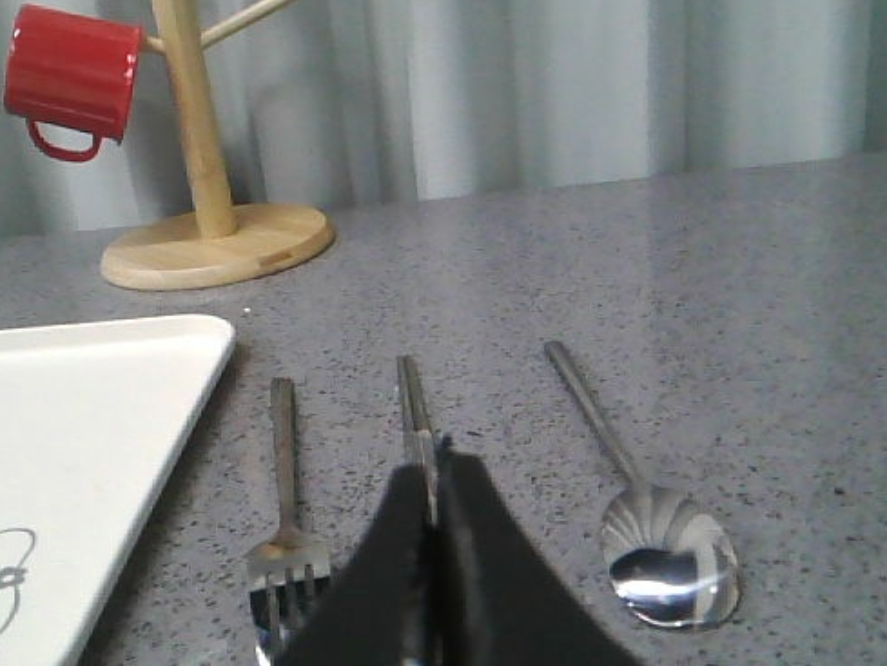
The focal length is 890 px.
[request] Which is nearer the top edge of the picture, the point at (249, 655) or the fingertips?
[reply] The fingertips.
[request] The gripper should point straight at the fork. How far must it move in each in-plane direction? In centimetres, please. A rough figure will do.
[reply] Left by 4 centimetres; down by 9 centimetres.
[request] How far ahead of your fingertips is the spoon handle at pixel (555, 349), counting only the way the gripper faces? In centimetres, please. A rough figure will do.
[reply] Around 27 centimetres.
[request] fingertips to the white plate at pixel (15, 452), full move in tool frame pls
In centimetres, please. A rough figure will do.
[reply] Left by 17 centimetres; down by 12 centimetres; forward by 21 centimetres.
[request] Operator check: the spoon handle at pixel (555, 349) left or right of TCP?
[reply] Right.
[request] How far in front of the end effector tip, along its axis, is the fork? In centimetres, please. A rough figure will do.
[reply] Around 11 centimetres.
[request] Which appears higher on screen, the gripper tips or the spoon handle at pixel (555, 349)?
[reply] The spoon handle at pixel (555, 349).
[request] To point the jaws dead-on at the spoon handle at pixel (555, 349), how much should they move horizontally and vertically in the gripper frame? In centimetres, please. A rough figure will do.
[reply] Right by 6 centimetres; down by 10 centimetres.
